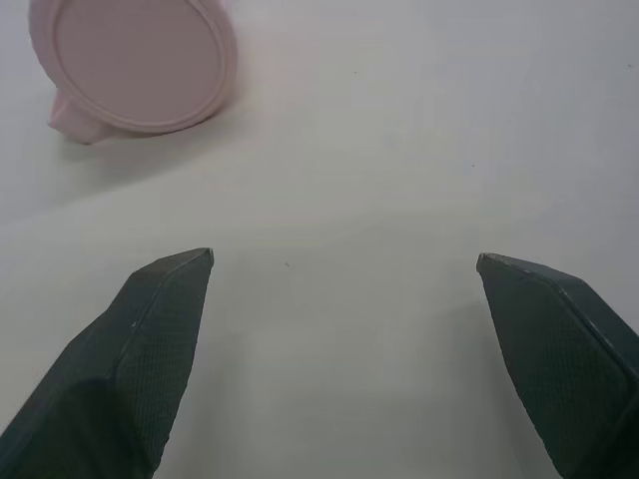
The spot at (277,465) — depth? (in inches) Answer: 3.6
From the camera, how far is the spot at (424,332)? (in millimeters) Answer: 104
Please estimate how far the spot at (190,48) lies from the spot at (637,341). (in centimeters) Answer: 15.2
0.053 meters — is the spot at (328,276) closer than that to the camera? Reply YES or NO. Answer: NO
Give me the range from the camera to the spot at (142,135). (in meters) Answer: 0.176
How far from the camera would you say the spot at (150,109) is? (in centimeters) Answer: 15.6
